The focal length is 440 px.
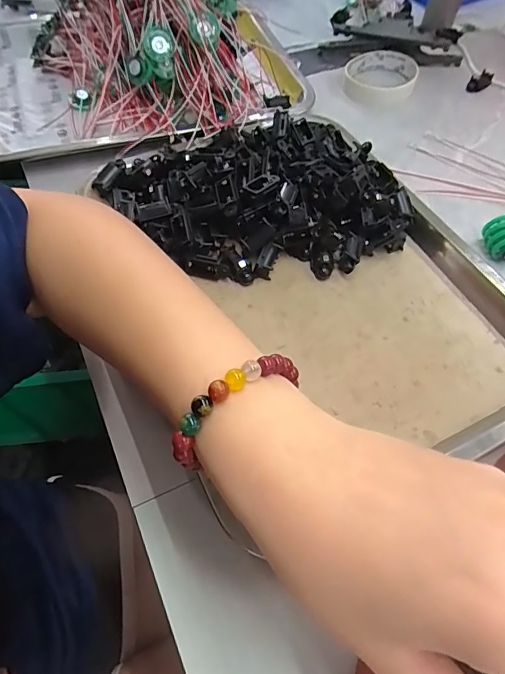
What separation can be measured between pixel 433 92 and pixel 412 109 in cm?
4.6

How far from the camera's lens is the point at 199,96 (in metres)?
0.418

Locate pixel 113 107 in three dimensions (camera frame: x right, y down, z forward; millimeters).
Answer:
(-135, -224, 428)

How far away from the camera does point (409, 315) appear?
0.328 meters

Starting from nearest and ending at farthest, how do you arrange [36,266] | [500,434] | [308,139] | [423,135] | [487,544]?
[487,544], [36,266], [500,434], [308,139], [423,135]

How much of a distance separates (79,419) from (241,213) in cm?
51.1

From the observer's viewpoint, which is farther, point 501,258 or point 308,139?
point 308,139

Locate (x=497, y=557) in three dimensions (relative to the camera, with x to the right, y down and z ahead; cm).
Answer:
(6.5, 5.8, 11.5)

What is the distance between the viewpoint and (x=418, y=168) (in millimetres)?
428

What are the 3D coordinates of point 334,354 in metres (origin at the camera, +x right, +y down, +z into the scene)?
(0.058, 0.012, 0.309)

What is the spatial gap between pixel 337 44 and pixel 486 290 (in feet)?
1.254

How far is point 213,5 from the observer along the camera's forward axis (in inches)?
15.88

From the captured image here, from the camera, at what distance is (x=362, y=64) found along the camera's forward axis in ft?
1.676

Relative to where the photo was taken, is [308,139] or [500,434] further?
[308,139]

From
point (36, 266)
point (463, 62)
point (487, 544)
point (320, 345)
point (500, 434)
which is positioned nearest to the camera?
point (487, 544)

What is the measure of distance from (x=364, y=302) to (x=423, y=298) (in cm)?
4.7

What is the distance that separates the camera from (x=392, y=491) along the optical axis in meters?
0.135

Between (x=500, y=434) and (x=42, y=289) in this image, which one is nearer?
(x=42, y=289)

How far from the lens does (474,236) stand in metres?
0.382

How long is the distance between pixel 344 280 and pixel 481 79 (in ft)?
1.143

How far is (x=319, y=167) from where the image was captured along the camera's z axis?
0.354 metres

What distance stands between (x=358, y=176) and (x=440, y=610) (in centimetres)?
31.0

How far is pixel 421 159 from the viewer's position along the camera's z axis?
43.5 centimetres
